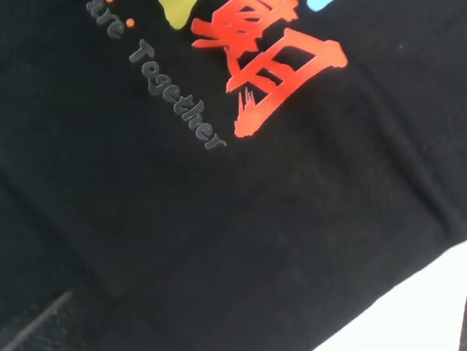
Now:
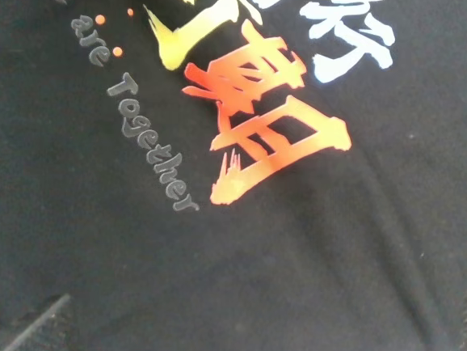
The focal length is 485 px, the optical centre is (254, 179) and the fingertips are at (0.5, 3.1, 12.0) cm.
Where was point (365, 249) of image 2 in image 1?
[374, 152]
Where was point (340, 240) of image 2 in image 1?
[352, 148]
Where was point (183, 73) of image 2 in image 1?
[190, 29]
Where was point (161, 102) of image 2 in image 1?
[176, 59]
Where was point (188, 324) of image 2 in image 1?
[238, 245]
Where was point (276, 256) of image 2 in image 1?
[301, 173]
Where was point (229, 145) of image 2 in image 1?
[241, 85]
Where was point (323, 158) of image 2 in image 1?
[324, 78]
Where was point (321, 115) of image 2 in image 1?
[317, 40]
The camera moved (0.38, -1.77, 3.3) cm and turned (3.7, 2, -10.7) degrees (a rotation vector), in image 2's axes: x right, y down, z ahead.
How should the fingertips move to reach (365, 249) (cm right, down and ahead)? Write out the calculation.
Match in image 1: (374, 152)
Lens distortion: small
With the camera's turn undone = (374, 152) rotated by (-3.7, -2, 10.7) degrees = (356, 204)
Shift in y = 204 - 249 = -45 px
Pixels from centre = 204 - 179 = 25 px
Depth = (focal length * move down - pixels from centre * move ahead) / shift = (485 * (-1.77) - 25 * 3.3) / (-45) = (-858.45 - 82.5) / (-45) = -940.95 / (-45) = 20.9 cm
Right of the camera = (x - centre x) * depth / focal length = (365 - 254) * 20.9 / 485 = 4.8 cm
Down from the camera = (y - centre y) * depth / focal length = (249 - 179) * 20.9 / 485 = 3.0 cm
Offset = (right, down, depth) - fingertips = (4.8, 3.0, 20.9) - (0.5, 3.1, 12.0) = (4.3, -0.1, 8.9) cm
Would closing now pinch that exact spot? no
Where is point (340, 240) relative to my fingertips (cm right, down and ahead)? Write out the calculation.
Match in image 1: (352, 148)
Lens distortion: small
With the camera's turn undone = (352, 148) rotated by (-3.7, -2, 10.7) degrees = (336, 196)
Shift in y = 196 - 240 = -44 px
Pixels from centre = 196 - 179 = 17 px
Depth = (focal length * move down - pixels from centre * move ahead) / shift = (485 * (-1.77) - 17 * 3.3) / (-44) = (-858.45 - 56.1) / (-44) = -914.55 / (-44) = 20.8 cm
Right of the camera = (x - centre x) * depth / focal length = (340 - 254) * 20.8 / 485 = 3.7 cm
Down from the camera = (y - centre y) * depth / focal length = (240 - 179) * 20.8 / 485 = 2.6 cm
Offset = (right, down, depth) - fingertips = (3.7, 2.6, 20.8) - (0.5, 3.1, 12.0) = (3.2, -0.5, 8.8) cm
Would closing now pinch that exact spot? no
